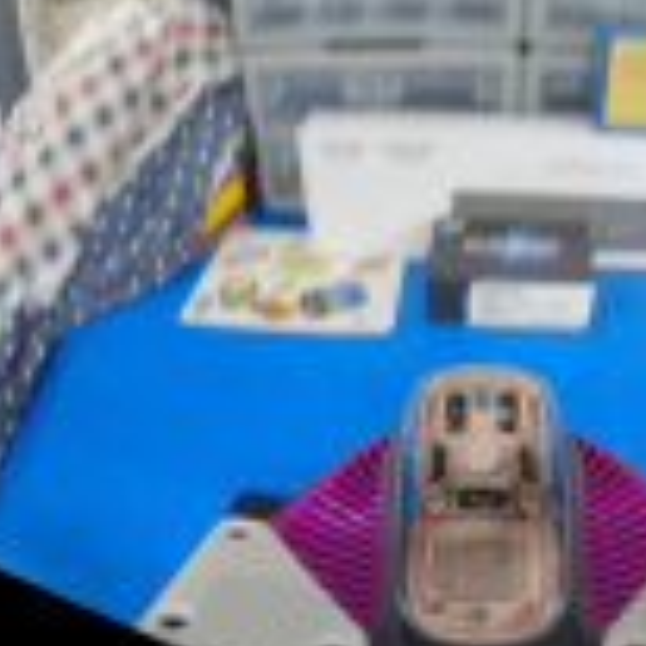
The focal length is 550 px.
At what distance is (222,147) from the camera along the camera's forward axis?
0.57 m

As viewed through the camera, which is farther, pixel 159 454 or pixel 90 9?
pixel 90 9

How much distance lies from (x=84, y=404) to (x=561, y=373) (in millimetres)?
419

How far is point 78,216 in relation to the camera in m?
0.51

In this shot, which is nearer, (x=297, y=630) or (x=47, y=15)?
(x=297, y=630)

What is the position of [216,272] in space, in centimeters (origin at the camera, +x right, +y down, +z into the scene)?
(-11.7, -5.0, 58.6)

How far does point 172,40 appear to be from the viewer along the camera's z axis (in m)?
0.54

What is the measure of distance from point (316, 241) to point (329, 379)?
17.6cm

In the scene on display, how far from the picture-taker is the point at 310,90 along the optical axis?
20.79 inches

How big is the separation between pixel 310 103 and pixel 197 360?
280mm

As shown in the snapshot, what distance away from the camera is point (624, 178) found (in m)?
0.42

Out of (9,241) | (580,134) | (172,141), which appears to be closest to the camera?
(580,134)

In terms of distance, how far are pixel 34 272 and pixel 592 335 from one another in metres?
0.53

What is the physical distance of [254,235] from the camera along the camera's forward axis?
627 millimetres

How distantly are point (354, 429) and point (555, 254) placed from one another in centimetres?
22.7

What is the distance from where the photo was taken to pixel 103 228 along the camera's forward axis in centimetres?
52.2

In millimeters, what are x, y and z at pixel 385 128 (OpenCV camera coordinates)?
(52, -174, 470)

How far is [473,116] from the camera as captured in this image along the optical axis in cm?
47.8

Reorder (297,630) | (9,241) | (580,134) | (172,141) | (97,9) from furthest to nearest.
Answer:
1. (97,9)
2. (172,141)
3. (9,241)
4. (580,134)
5. (297,630)

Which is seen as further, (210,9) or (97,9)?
(97,9)

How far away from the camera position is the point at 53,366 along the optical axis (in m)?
0.51

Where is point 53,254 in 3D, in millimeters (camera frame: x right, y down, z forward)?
(-277, -54, 501)

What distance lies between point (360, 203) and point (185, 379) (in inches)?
9.31
